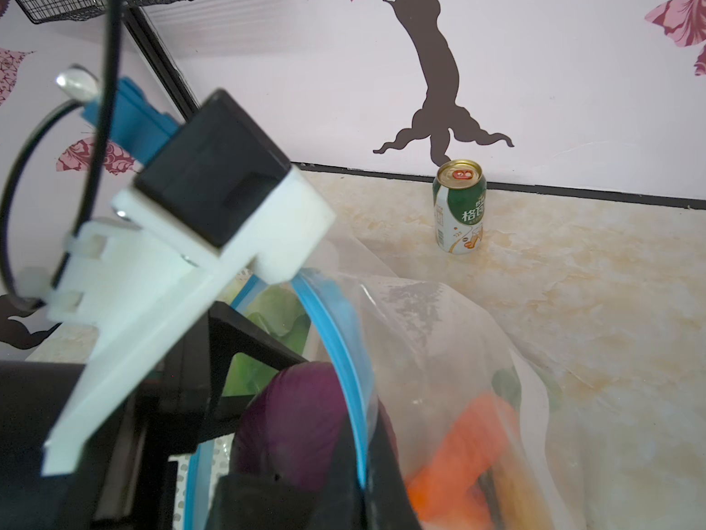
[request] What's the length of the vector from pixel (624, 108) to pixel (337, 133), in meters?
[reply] roughly 0.458 m
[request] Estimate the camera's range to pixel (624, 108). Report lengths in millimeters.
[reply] Depth: 390 mm.
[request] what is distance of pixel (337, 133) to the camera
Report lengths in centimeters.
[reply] Roughly 61.6 cm from the viewpoint.
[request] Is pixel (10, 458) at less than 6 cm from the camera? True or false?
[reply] false
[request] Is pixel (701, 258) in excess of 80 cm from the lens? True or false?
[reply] false
